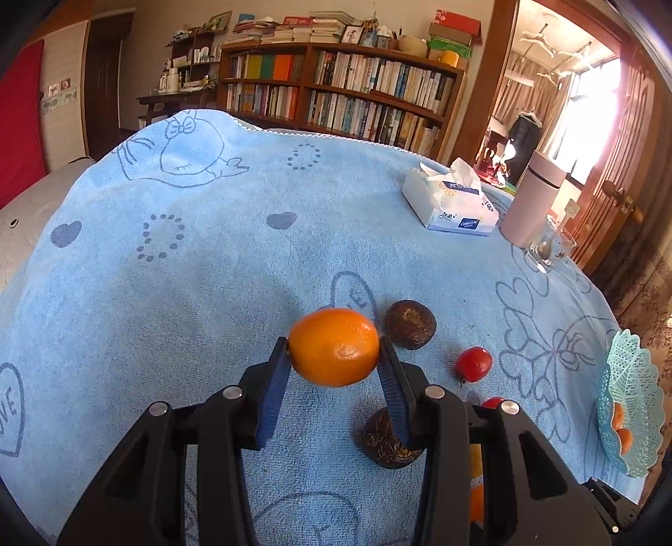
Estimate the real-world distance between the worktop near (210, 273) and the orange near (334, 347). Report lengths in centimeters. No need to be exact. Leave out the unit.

14

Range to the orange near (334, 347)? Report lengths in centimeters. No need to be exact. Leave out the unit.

10

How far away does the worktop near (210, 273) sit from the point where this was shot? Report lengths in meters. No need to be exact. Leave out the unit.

0.19

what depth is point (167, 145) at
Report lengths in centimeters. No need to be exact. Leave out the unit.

24

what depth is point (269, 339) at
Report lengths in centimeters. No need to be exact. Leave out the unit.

17

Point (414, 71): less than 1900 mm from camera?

Yes

